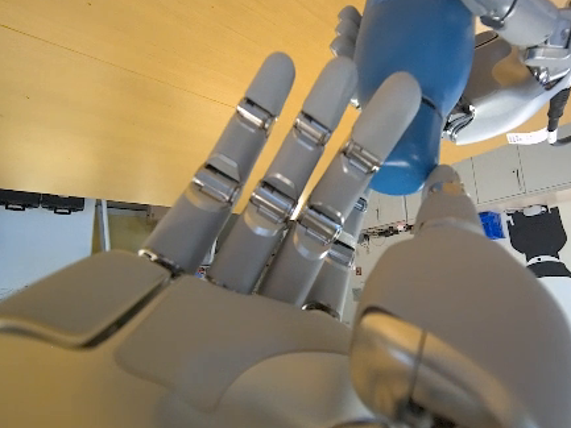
- What is the distance between the camera and the wooden table at pixel (75,103)?
- 29.6 in
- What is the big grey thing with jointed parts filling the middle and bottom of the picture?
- A robotic hand
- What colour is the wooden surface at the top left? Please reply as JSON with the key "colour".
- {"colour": "light yellowish brown"}
- Out of the point at (143,137) and the point at (92,109), which one is the farther away?
- the point at (143,137)
- I'd like to know which is nearer the camera: the point at (19,157) or the point at (236,0).
- the point at (236,0)
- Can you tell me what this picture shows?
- A close-up of a grey robotic hand with metal finger joints near a smooth blue object, with a wooden surface and part of a room behind it.
- What's the as-the-crow-flies distance from the point at (143,137) to the point at (19,157)?
- 16.9 in
